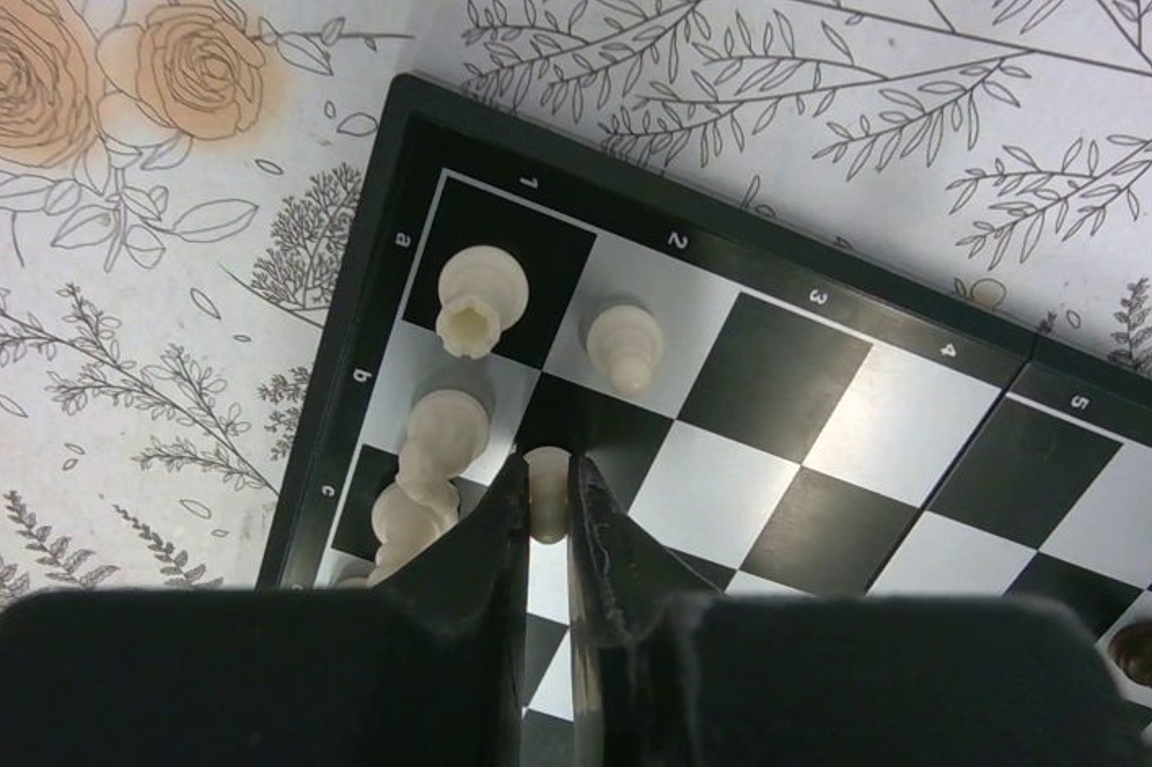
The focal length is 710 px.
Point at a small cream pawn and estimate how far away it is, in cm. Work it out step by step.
Location: (623, 336)
Opposite edges: (600, 314), (653, 374)
Size in pixels = sqrt((653 - 600)^2 + (374 - 314)^2) = 80 px
Real size ≈ 1.6 cm
Distance from the camera = focal length * real size / size in pixels = 710 * 1.6 / 80 = 14.2 cm
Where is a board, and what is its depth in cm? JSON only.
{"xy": [867, 445], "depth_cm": 15.8}
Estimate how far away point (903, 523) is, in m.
0.166
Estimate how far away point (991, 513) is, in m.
0.164
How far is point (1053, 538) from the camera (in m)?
0.167
